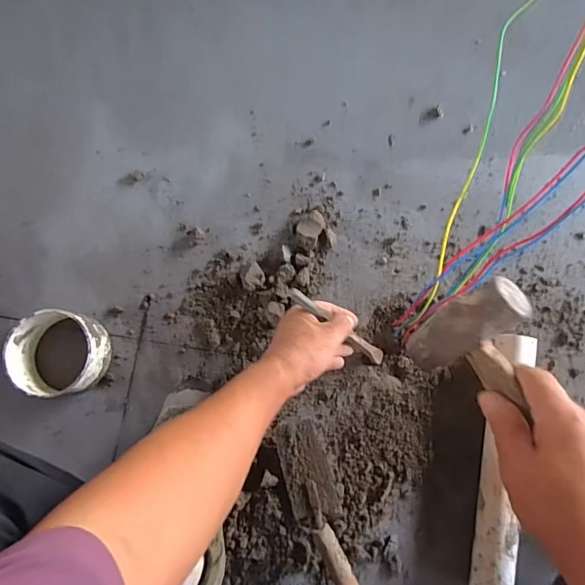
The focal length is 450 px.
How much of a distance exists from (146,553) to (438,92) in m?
0.710

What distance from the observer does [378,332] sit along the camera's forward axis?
2.107 ft

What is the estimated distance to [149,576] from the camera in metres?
0.267

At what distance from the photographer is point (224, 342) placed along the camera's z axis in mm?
629

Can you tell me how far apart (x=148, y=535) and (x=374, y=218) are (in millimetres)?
513

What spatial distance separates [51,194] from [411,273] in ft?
1.810

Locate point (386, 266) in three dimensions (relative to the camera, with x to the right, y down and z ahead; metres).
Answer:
(0.137, -0.038, 0.652)

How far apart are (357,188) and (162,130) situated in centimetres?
31.2

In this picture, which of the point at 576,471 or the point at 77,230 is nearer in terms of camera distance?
the point at 576,471

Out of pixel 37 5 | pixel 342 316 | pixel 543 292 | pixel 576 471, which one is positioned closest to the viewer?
pixel 576 471

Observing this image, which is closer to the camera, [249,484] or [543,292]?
[249,484]

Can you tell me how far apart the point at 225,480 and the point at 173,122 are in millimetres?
547

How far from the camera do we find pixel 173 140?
689 millimetres

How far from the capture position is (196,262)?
0.651 meters

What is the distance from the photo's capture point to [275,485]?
0.582 metres

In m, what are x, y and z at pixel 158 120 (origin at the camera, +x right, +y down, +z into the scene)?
(-0.207, -0.264, 0.692)

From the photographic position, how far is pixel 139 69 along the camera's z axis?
0.717 meters

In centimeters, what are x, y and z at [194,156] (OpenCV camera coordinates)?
(-14.9, -20.7, 68.2)

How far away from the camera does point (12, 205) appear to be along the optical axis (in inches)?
26.70

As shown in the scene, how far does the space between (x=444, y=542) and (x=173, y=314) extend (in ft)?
1.586

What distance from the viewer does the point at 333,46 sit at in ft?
2.349

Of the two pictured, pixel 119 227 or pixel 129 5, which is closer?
pixel 119 227

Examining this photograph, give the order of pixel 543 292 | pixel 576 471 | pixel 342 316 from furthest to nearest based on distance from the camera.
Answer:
1. pixel 543 292
2. pixel 342 316
3. pixel 576 471
